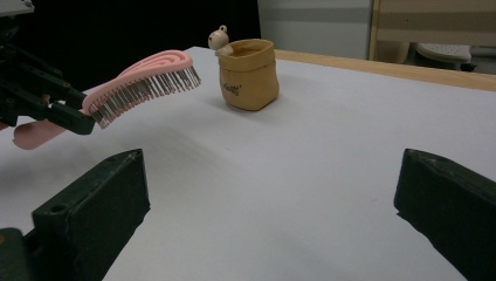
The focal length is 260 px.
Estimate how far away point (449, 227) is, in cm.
7.2
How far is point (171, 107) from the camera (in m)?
0.408
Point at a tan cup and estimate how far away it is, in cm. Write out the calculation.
Pixel: (248, 76)
Endpoints: (220, 79), (275, 71)
Apparent size = √((275 − 220)² + (79 − 71)²) = 56 px
Physical size ≈ 7.3 cm
Distance = focal length × physical size ÷ apparent size = 260 × 7.3 ÷ 56 = 33.9 cm
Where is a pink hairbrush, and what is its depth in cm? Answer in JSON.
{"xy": [163, 75], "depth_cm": 22.9}
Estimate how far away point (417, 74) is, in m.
0.396
